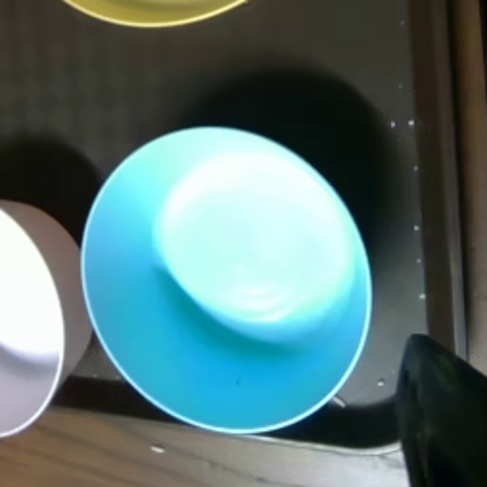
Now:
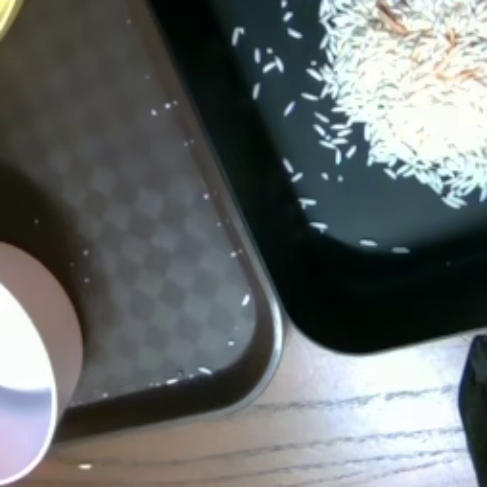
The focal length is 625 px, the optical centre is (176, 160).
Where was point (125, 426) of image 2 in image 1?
hidden
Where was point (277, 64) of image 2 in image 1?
out of view
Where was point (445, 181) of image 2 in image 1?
out of view
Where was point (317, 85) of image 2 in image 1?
out of view
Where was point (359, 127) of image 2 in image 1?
out of view
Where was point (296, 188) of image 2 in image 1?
out of view
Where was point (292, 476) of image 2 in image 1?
out of view
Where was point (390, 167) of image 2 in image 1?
out of view
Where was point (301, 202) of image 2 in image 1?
out of view
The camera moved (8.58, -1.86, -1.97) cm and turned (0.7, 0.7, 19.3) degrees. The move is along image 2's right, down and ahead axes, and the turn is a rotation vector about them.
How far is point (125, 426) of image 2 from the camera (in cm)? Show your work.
Match in image 1: hidden, so can't triangulate
Depth by eye ≈ 30.8 cm
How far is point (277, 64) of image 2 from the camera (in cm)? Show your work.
Match in image 1: out of view, so can't triangulate
Depth by eye ≈ 25.1 cm
